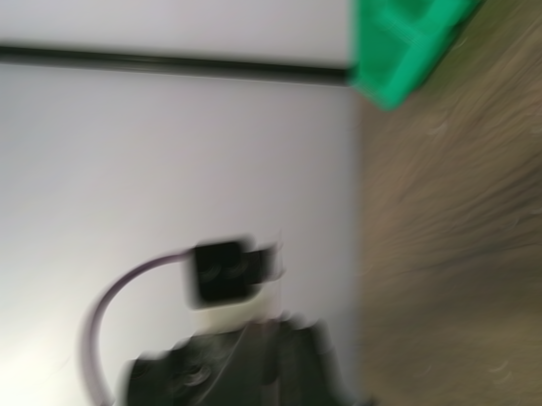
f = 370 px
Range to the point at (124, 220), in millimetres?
777
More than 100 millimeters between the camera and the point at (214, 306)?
yes
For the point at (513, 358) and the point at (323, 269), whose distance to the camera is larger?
point at (323, 269)
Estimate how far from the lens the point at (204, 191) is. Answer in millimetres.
809
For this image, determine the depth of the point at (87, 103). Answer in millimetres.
844
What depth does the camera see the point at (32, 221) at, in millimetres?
759
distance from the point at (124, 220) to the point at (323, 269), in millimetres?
428
